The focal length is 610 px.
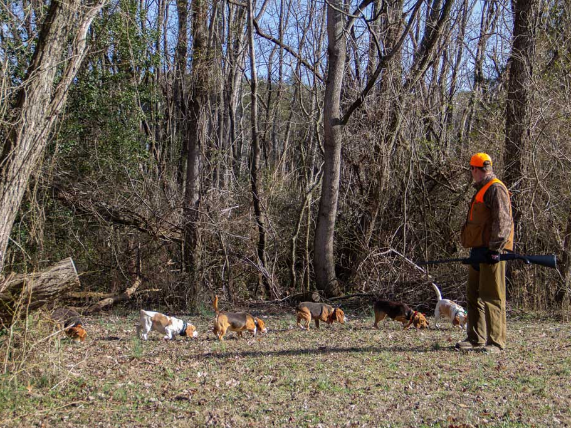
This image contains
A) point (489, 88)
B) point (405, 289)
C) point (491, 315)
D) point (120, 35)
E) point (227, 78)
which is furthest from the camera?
point (227, 78)

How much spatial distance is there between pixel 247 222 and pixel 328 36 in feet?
13.4

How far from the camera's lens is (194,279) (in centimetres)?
1176

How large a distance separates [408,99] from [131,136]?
6473 mm

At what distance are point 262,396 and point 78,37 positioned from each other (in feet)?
20.8

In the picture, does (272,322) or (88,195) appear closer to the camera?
(272,322)

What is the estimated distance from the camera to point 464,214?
1221 centimetres

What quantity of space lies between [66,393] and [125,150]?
8897 millimetres

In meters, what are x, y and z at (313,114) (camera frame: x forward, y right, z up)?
(13.67, 0.64, 2.25)

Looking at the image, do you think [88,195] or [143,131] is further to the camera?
[143,131]

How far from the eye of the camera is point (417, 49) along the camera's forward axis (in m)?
13.2

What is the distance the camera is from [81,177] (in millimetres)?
12814

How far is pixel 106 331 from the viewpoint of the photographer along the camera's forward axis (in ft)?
30.8

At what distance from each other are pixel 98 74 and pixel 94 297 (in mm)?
5251

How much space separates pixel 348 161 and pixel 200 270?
3797mm

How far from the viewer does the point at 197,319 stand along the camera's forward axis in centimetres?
1063

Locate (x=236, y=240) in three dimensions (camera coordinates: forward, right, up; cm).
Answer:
(1229, -99, -55)

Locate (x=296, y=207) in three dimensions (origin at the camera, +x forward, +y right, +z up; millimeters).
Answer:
(13194, 246, 137)

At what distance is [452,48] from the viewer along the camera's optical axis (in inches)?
584

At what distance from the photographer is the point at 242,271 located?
40.6 ft

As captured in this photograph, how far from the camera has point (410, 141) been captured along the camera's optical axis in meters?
12.0

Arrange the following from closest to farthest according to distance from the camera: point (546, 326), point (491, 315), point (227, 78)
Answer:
point (491, 315), point (546, 326), point (227, 78)

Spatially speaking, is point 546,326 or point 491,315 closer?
point 491,315
